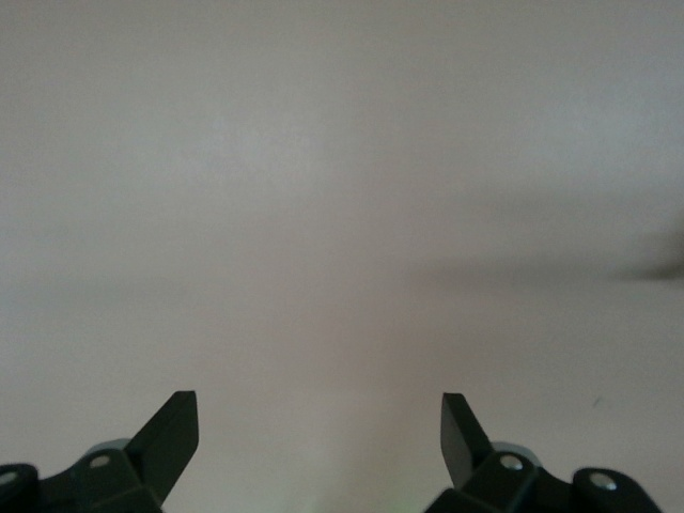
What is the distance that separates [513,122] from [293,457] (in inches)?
23.51

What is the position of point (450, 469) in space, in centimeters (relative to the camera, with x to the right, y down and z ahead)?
(3.5, 6.9, 13.7)

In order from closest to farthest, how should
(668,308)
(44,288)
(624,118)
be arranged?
(624,118) < (668,308) < (44,288)

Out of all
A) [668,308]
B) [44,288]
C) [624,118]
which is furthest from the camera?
[44,288]

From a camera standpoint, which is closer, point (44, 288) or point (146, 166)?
point (146, 166)

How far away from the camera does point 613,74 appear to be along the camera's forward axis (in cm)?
51.6

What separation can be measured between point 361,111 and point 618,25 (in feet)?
1.08

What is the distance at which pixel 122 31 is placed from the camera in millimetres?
549

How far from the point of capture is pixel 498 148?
0.55 m

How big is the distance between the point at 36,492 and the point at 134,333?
23.61 inches

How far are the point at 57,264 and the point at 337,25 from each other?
53.7cm

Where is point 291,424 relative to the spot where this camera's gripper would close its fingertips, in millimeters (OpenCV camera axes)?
(-75, 197, 489)

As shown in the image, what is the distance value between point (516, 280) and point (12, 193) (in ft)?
2.44

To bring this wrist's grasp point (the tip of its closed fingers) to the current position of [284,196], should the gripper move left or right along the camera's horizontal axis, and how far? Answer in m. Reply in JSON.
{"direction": "left", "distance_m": 0.074}

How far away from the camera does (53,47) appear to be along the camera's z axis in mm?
559

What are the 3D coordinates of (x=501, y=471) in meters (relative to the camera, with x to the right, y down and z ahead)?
(0.038, 0.052, 0.101)

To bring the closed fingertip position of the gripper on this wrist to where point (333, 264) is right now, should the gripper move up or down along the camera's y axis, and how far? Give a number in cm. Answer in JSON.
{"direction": "up", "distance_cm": 5.7}

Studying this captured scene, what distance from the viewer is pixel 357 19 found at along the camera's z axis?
1.721 feet

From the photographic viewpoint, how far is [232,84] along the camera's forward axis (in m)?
0.55

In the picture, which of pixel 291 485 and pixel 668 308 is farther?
pixel 291 485

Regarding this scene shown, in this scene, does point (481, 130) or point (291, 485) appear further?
point (291, 485)

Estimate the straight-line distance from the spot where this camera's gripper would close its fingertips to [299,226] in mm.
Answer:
440

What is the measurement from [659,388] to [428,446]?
34.7 cm

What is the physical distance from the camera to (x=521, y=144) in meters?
0.54

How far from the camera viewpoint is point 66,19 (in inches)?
21.67

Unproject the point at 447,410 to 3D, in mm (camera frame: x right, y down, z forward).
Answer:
(34, 50, 138)

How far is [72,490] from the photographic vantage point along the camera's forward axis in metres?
0.10
